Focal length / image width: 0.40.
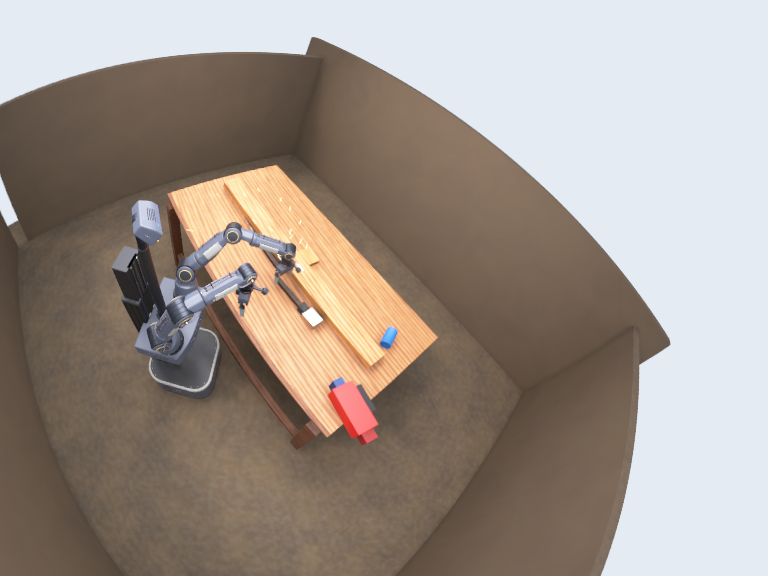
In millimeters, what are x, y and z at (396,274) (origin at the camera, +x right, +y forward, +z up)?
(139, 3372, 150)

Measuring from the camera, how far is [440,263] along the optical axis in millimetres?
3180

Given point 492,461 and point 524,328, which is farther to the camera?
point 524,328

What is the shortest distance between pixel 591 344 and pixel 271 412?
282.4 centimetres

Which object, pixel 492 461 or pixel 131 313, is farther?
pixel 492 461

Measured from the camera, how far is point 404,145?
2.850 meters

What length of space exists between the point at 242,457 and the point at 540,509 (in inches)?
76.35

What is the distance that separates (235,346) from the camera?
1.974 metres

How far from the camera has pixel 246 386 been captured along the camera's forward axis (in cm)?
202.8

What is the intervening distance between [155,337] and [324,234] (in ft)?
4.577

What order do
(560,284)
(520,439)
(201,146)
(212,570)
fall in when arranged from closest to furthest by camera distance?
(212,570)
(520,439)
(560,284)
(201,146)

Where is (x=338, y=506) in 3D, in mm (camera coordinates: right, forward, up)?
(-324, 1756, -1557)

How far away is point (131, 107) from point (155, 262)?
1543mm

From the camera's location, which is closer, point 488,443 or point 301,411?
point 301,411

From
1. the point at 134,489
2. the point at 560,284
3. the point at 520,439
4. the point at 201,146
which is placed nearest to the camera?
the point at 134,489

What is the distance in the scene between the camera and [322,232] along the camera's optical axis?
217.0 centimetres

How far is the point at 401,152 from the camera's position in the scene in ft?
9.544

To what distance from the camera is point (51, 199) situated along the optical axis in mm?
1586

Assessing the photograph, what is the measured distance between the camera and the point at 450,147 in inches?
100.41

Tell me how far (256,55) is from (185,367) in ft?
10.014

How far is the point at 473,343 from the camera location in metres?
3.226

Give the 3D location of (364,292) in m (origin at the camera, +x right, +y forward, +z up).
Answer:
(-0.129, 1.997, -0.030)

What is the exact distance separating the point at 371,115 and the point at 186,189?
6.747 feet
